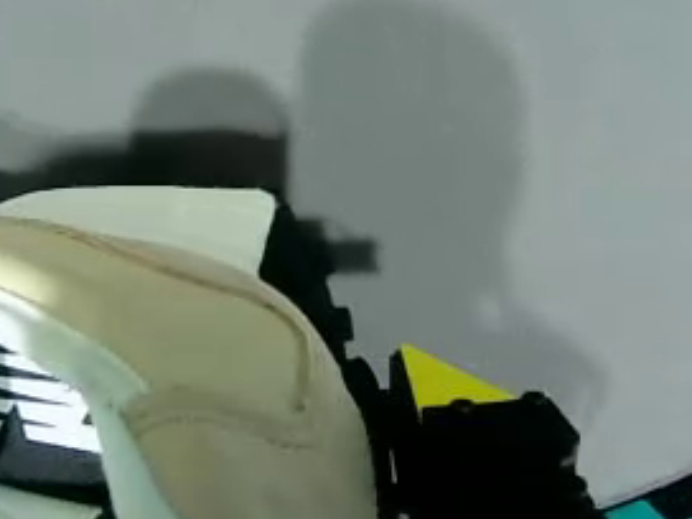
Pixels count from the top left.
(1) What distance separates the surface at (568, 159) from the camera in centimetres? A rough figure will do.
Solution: Roughly 26 cm.
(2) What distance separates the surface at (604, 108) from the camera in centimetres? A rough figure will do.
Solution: Roughly 26 cm.
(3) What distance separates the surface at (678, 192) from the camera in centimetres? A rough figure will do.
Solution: Roughly 28 cm.
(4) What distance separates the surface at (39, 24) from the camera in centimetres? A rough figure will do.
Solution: Roughly 21 cm.
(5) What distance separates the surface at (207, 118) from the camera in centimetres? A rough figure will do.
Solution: Roughly 23 cm.
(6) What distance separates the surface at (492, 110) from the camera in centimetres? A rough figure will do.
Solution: Roughly 25 cm.
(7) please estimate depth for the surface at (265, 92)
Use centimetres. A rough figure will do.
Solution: Roughly 23 cm.
